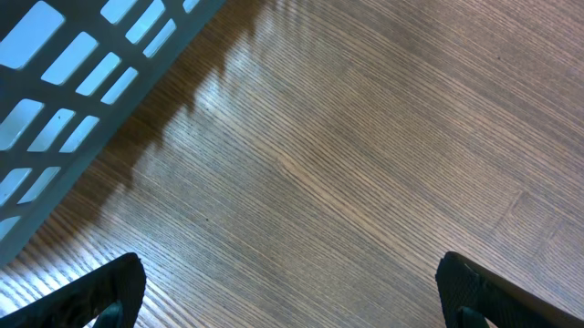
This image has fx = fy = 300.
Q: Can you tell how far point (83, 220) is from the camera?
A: From where the picture was taken, point (83, 220) is about 8.5 inches away.
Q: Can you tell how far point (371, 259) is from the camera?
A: From where the picture was taken, point (371, 259) is about 8.6 inches away.
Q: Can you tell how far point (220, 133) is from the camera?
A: From where the picture was taken, point (220, 133) is about 8.8 inches away.
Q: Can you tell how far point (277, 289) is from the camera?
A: From where the picture was taken, point (277, 289) is about 8.5 inches away.
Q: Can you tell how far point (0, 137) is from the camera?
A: From where the picture was taken, point (0, 137) is about 6.1 inches away.
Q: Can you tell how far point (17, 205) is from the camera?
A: From where the picture was taken, point (17, 205) is about 6.7 inches away.
